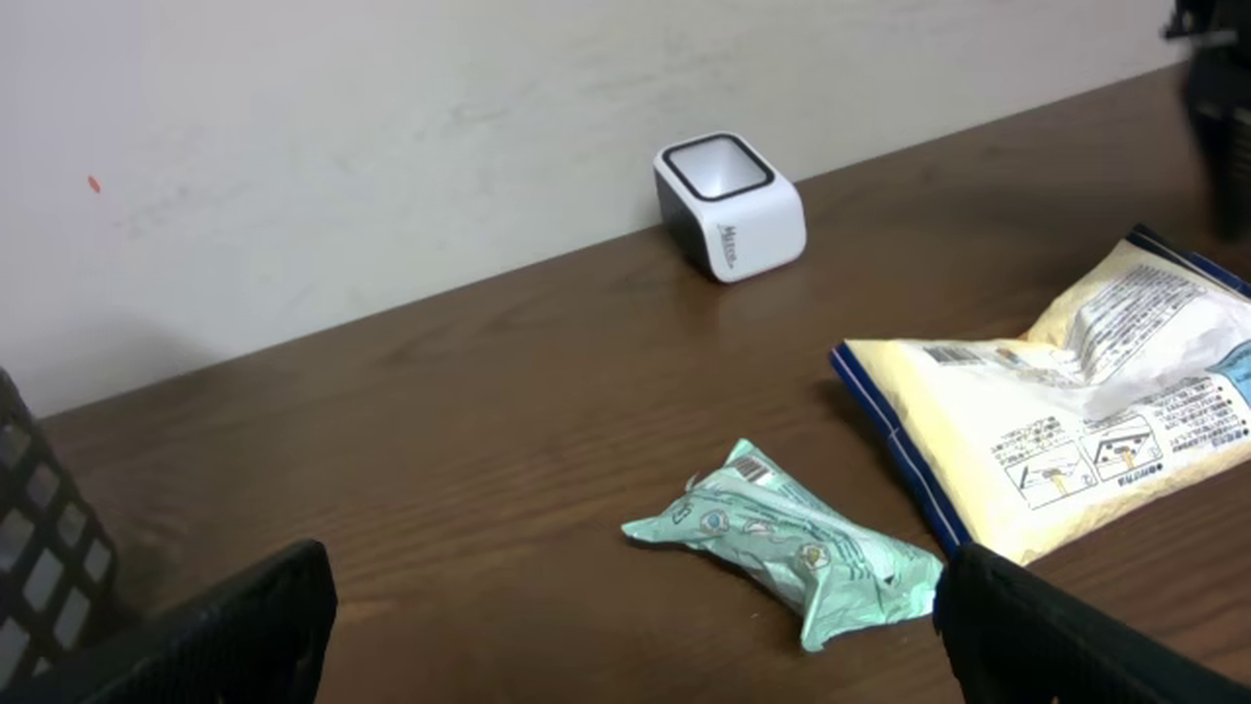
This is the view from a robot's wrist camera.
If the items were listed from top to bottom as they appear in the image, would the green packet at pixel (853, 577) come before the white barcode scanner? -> No.
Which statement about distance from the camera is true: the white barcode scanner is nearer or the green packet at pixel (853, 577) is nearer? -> The green packet is nearer.
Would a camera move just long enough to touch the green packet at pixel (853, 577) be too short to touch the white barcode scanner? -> Yes.
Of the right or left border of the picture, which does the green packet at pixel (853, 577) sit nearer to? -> Right.
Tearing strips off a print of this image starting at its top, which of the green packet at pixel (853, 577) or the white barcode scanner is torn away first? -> The white barcode scanner.
